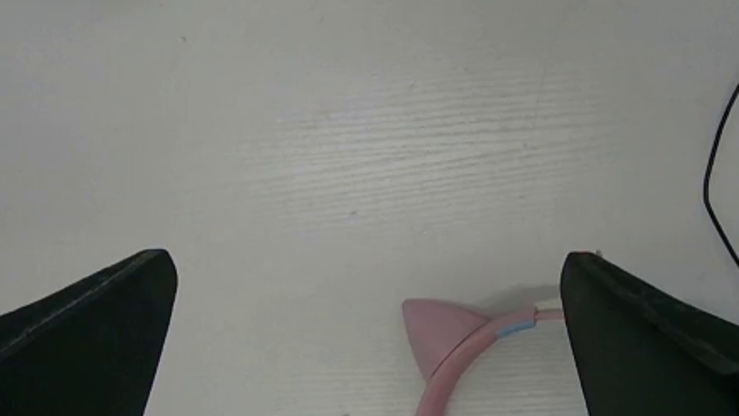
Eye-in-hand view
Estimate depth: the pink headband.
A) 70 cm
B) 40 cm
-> B)
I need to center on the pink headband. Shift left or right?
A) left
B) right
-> B)
